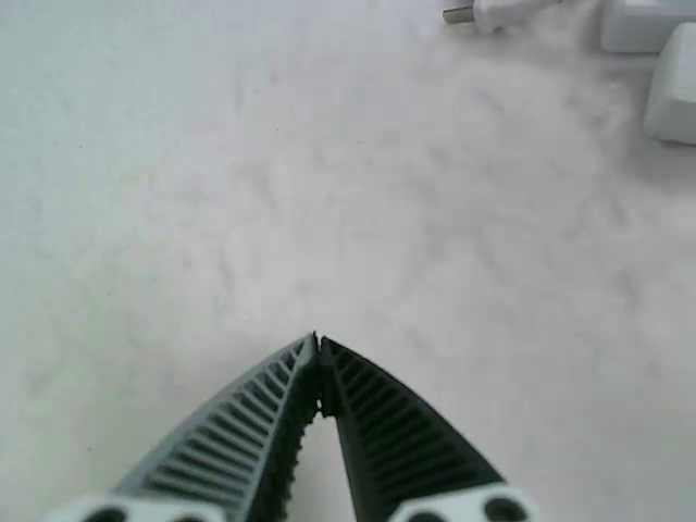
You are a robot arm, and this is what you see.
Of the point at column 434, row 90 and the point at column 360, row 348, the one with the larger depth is the point at column 434, row 90.
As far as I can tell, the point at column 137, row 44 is 22.3 cm from the camera.
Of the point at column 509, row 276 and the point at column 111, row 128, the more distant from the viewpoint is the point at column 111, row 128.
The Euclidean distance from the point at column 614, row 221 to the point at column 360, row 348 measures 8.6 cm.
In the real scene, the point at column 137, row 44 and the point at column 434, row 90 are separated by 13.9 cm, point to point.
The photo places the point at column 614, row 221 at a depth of 14.9 cm.
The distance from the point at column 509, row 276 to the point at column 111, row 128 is 17.2 cm.
